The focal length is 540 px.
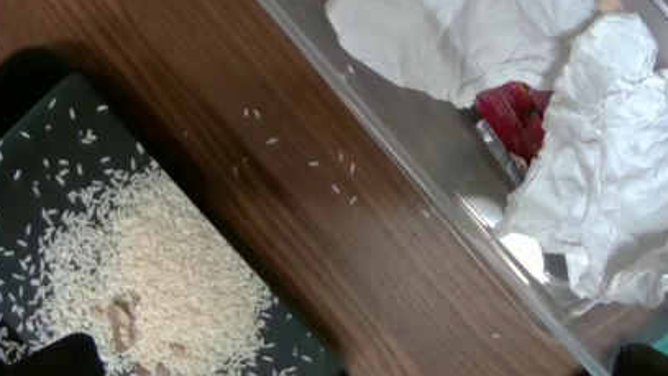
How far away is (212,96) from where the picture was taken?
0.326 metres

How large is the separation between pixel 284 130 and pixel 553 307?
0.197m

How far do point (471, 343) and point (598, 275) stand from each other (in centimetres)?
8.7

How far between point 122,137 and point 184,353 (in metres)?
0.139

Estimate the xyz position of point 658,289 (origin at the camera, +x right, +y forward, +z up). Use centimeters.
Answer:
(17.0, 27.1, -5.3)

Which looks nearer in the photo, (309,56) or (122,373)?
(309,56)

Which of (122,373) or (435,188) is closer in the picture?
(435,188)

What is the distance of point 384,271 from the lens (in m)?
0.329

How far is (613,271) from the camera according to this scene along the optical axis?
0.962ft

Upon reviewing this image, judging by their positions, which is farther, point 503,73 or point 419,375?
point 419,375

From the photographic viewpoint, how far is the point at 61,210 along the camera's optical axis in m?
0.336

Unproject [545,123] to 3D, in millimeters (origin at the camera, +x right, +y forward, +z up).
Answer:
(102, 251, 31)

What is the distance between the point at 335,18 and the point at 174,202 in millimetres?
146

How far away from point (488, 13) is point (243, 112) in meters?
0.152

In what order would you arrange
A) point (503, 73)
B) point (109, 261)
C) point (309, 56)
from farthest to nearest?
point (109, 261)
point (309, 56)
point (503, 73)

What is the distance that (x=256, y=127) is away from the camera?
0.326 m

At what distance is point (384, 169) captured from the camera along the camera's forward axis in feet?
1.060

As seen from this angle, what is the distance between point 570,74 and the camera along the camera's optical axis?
26.7 centimetres

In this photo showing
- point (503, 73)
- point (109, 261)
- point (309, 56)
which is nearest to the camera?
point (503, 73)

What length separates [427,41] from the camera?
285mm

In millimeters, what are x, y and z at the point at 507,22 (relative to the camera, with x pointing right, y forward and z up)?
(90, 270, 86)

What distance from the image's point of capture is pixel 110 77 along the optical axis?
329 mm

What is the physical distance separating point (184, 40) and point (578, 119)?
22.9 cm
